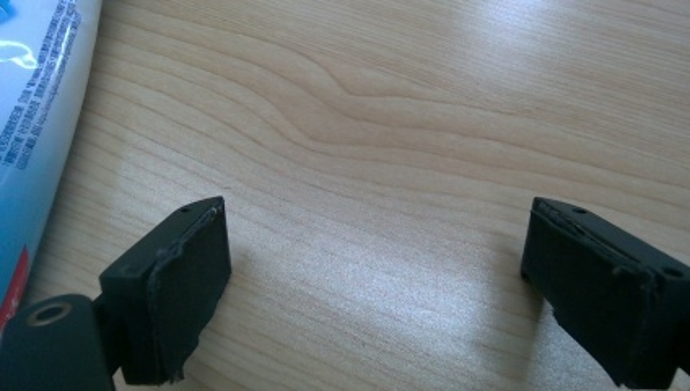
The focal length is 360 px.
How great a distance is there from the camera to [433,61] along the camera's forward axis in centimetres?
14.2

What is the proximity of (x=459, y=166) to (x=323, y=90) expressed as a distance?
0.06 metres

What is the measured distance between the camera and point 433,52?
0.14 metres

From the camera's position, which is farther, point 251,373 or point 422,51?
point 422,51

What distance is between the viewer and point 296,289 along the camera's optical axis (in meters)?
0.10

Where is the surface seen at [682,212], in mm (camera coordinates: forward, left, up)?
(111, -107, -6)

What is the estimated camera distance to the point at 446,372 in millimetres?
91

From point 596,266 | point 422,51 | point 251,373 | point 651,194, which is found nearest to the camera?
point 596,266

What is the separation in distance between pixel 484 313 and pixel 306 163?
7.1 cm

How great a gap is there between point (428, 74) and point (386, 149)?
0.04m

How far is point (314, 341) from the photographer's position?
0.308ft

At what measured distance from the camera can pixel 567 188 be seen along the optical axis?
0.12 m

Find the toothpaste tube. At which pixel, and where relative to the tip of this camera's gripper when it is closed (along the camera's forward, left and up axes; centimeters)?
(38,123), offset (-1.2, 9.6, 2.7)

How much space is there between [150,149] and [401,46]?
0.10m

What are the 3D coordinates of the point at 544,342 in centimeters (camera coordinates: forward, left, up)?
(9.4, -5.3, -3.9)

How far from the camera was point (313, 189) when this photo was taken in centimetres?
11.5

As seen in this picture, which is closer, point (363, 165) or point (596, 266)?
point (596, 266)

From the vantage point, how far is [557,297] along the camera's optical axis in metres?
0.08
